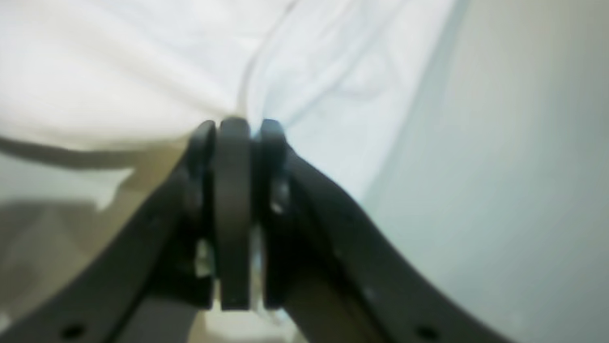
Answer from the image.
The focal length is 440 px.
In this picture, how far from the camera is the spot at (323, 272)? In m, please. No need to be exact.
0.08 metres
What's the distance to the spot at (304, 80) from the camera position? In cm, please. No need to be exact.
18 centimetres
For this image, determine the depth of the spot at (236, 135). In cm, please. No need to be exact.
10 centimetres
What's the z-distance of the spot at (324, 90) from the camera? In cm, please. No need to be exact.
19 centimetres
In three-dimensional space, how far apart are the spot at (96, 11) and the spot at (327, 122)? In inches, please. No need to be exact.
4 inches
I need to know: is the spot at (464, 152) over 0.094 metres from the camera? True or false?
True
